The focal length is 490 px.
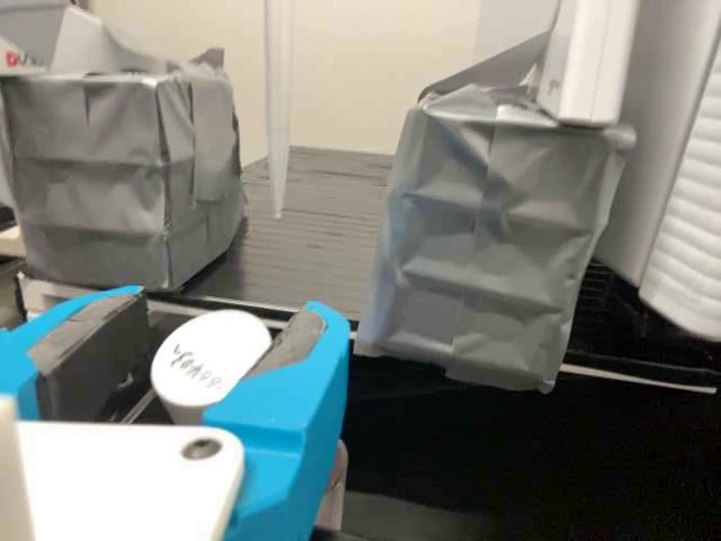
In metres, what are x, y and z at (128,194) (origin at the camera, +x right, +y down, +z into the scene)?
(-0.119, -0.040, 0.255)

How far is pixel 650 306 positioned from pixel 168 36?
81.1 centimetres

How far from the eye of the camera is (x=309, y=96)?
759mm

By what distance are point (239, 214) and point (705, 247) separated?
10.99 inches

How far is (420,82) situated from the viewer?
708 mm

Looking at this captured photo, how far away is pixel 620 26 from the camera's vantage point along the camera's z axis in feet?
0.549

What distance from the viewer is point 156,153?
247 mm

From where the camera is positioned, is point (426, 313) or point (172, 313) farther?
point (172, 313)

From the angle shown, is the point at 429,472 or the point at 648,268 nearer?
the point at 648,268

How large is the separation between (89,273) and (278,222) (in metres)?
0.162

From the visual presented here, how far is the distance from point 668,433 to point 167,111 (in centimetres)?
34.7

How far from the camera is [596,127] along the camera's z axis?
17.8cm

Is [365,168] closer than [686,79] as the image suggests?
No

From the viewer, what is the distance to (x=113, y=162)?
0.251 metres

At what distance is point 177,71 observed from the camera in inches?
10.74

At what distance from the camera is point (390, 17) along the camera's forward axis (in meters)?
0.688

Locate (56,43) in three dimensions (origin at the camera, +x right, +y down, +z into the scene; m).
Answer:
(-0.159, -0.120, 0.261)

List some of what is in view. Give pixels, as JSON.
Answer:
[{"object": "round white cap", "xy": [211, 358]}]
